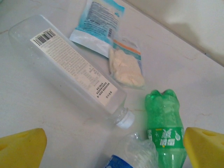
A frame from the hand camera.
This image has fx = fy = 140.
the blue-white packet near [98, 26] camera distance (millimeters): 279
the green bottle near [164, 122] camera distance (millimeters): 221
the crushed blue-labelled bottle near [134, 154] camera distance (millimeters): 179
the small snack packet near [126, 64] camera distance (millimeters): 281
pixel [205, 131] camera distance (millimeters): 83
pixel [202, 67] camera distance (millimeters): 435
